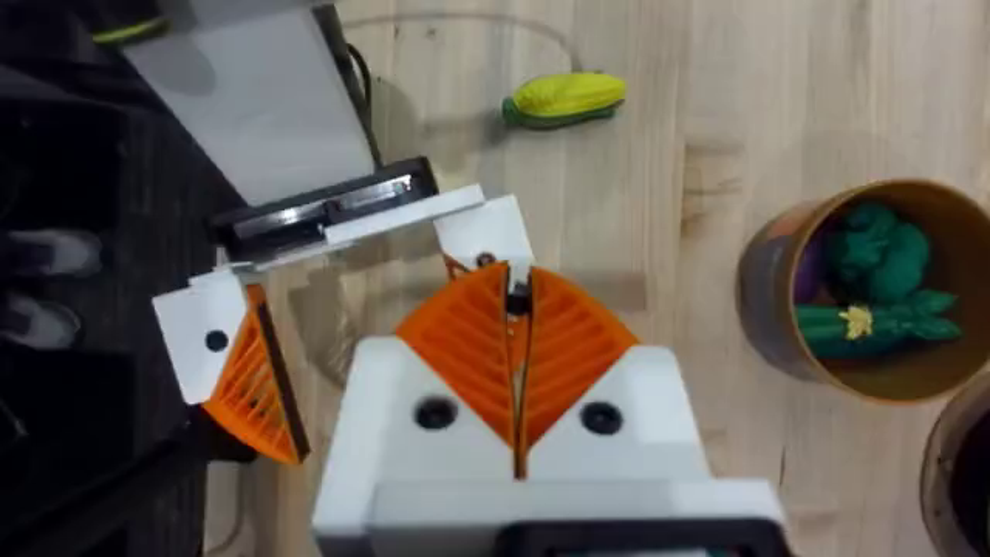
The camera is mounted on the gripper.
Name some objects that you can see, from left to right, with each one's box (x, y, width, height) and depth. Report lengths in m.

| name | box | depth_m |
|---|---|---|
| yellow toy corn | [501, 73, 125, 57] | 0.413 |
| brown round container | [738, 179, 252, 223] | 0.365 |
| purple toy vegetable | [794, 227, 30, 76] | 0.398 |
| green toy asparagus | [795, 289, 167, 70] | 0.383 |
| brown round container | [920, 374, 70, 183] | 0.439 |

